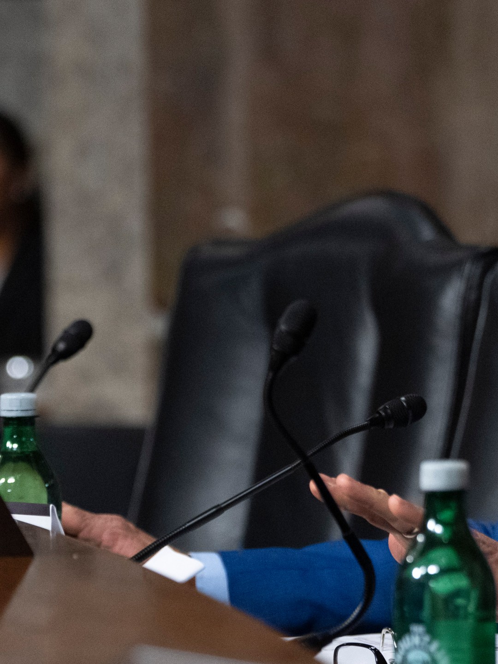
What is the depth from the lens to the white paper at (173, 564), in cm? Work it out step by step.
Edges: (143, 564), (204, 566)
Actual size across the line of sight ≈ 4.3 cm
Size in pixels = √((204 - 143)² + (566 - 564)²) = 61 px
Focal length ≈ 6060 px
Depth = focal length × actual size / size in pixels = 6060 × 4.3 / 61 = 427.2 cm
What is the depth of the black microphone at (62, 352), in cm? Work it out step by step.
Edges: (91, 325), (26, 390)
Actual size across the line of sight ≈ 6.8 cm
Size in pixels = √((91 - 26)² + (390 - 325)²) = 92 px
Depth = focal length × actual size / size in pixels = 6060 × 6.8 / 92 = 447.9 cm
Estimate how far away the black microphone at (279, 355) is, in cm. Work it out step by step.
Edges: (292, 301), (340, 633)
Actual size across the line of sight ≈ 23.1 cm
Size in pixels = √((340 - 292)² + (633 - 301)²) = 335 px
Depth = focal length × actual size / size in pixels = 6060 × 23.1 / 335 = 417.9 cm
